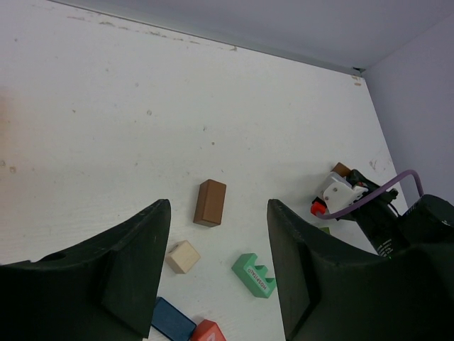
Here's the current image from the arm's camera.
Which side of the frame, left or right, would you cut away to lose the green notched wooden block at 251,273 while keeping the blue block at 169,321? Format: JSON -> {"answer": "right"}
If the green notched wooden block at 251,273 is towed to the right on screen, is it being pulled toward the blue block at 169,321? Format: JSON -> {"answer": "no"}
